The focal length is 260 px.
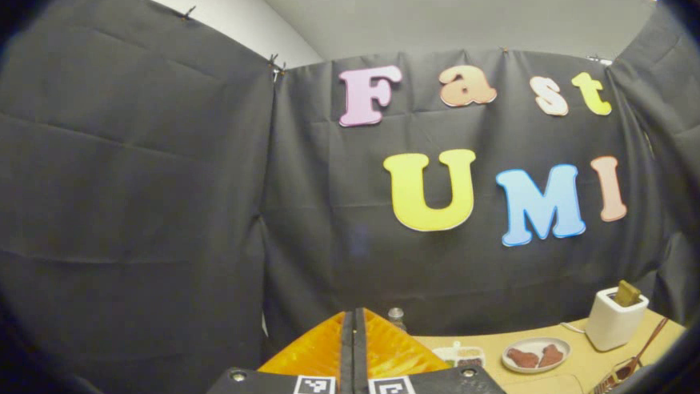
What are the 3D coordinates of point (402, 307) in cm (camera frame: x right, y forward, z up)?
(19.1, 86.0, -47.4)

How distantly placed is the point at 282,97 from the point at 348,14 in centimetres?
184.8

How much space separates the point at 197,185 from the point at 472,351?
3.594ft

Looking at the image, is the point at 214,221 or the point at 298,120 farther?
the point at 298,120

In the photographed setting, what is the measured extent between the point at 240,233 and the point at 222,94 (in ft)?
2.222

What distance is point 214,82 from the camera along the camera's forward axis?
0.885 meters

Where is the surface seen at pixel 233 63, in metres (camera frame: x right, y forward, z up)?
(-0.575, 0.982, 0.721)

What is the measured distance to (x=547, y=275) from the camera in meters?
0.702

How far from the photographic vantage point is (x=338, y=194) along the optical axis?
1.006m

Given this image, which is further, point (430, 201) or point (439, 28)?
point (439, 28)

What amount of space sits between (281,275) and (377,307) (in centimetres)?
41.3

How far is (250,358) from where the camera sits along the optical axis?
0.792 meters

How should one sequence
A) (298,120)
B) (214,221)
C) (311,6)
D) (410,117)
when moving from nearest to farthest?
(214,221)
(410,117)
(298,120)
(311,6)

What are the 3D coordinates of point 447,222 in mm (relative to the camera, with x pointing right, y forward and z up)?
(346, 857, -105)

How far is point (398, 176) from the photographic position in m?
0.947

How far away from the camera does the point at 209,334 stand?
0.686 m

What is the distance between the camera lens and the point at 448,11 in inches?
69.90

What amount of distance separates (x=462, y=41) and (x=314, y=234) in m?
2.898

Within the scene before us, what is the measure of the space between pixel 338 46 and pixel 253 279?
10.167 feet

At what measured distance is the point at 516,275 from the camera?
2.469 feet

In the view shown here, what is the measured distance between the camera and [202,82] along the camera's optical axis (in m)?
0.829

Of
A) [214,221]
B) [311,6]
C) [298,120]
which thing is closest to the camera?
[214,221]

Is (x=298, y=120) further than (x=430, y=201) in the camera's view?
Yes
